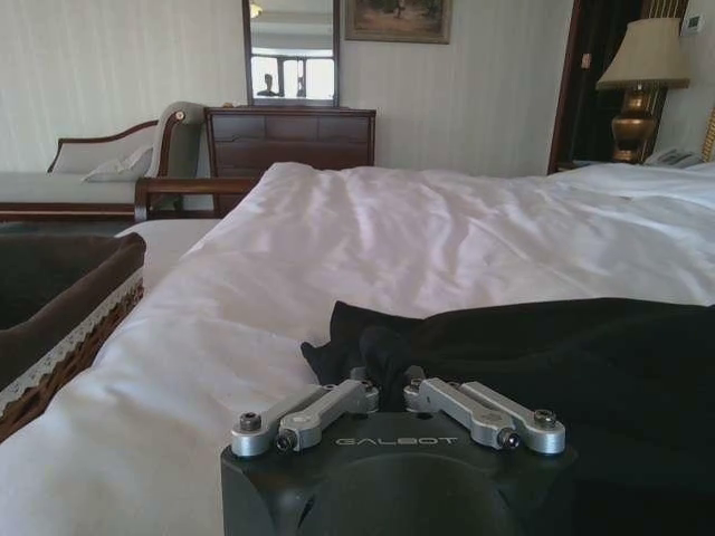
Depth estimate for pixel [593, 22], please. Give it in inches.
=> 128.0
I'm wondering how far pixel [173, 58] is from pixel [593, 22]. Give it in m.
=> 3.113
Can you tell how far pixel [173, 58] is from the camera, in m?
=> 3.204
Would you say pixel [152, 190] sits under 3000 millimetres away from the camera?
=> Yes.
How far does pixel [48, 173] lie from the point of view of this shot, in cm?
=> 306.7
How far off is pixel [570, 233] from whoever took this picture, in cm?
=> 77.4
